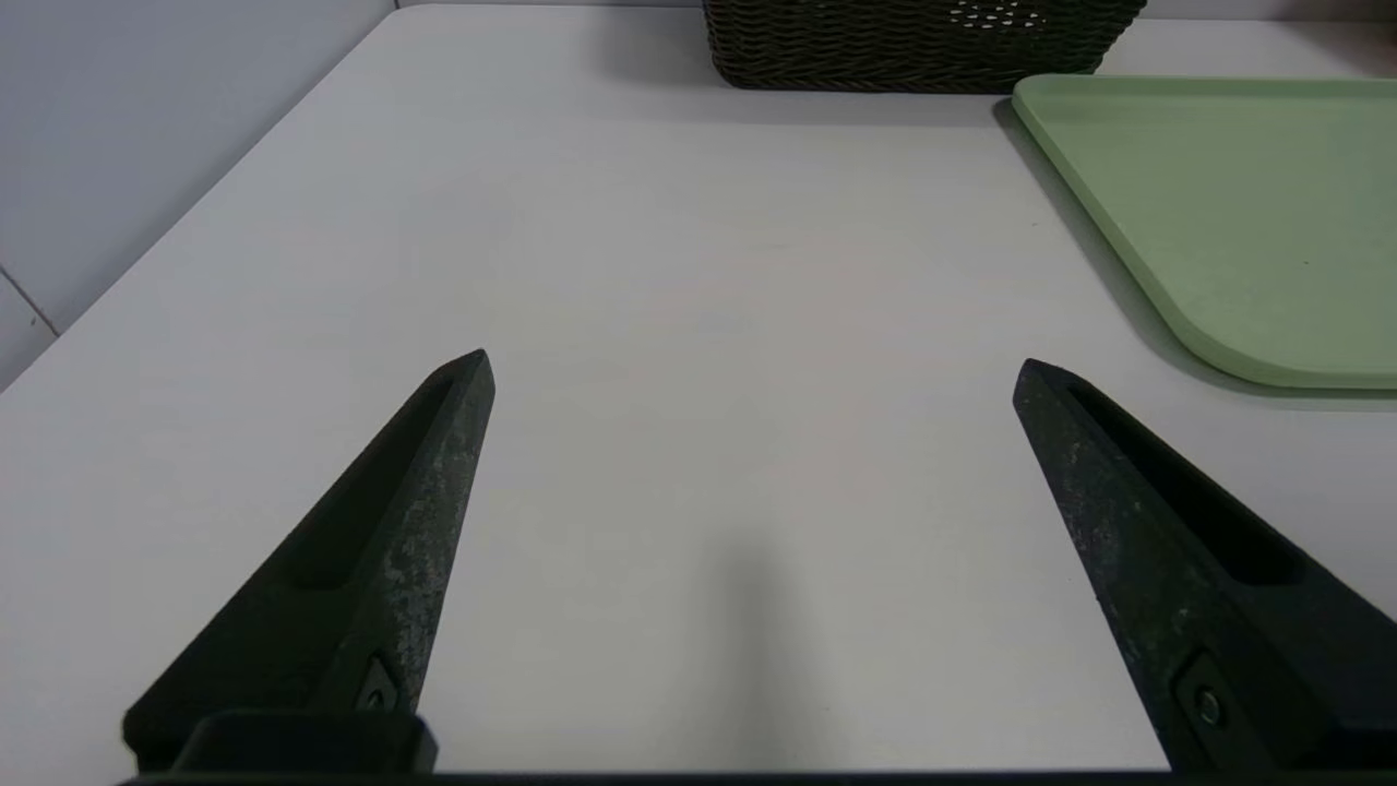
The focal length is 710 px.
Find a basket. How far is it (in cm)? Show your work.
Location: (792, 45)
Edges: (709, 46), (1109, 46)
Apparent span = 1109 - 709 = 400 px
Physical span: about 23.5 cm
Distance from the camera = focal length * physical span / apparent span = 710 * 23.5 / 400 = 41.7 cm
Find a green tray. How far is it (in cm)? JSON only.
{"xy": [1229, 173], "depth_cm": 36.2}
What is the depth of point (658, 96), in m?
0.431
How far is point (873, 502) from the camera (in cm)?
21.6
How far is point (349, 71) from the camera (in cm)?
46.2
